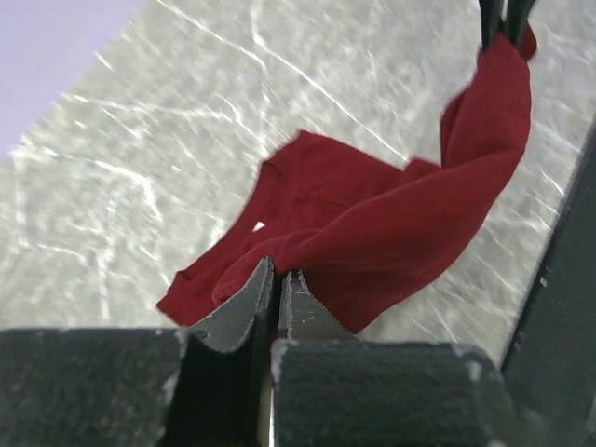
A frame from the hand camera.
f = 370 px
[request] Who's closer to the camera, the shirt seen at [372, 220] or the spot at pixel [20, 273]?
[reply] The shirt seen at [372, 220] is closer.
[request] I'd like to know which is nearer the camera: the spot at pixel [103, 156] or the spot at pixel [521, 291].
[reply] I'd say the spot at pixel [521, 291].
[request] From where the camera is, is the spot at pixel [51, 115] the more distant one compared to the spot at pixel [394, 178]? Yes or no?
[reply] yes
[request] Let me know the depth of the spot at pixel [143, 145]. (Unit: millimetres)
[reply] It's about 497 millimetres away.
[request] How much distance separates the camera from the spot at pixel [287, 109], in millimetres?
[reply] It's roughly 466 millimetres from the lens.
